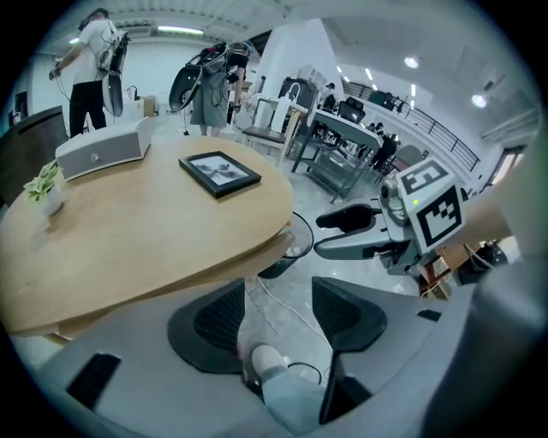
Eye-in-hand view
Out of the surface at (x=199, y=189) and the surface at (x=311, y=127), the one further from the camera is the surface at (x=311, y=127).
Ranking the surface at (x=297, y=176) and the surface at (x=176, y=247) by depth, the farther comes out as the surface at (x=297, y=176).
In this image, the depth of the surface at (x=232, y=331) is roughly 6.8 cm.
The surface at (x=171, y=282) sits 9.8 cm from the camera.
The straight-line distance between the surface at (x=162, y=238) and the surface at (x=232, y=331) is 13.2 cm.
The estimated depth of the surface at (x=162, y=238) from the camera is 12.3 cm.
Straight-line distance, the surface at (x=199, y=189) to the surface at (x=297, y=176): 147.6 cm.
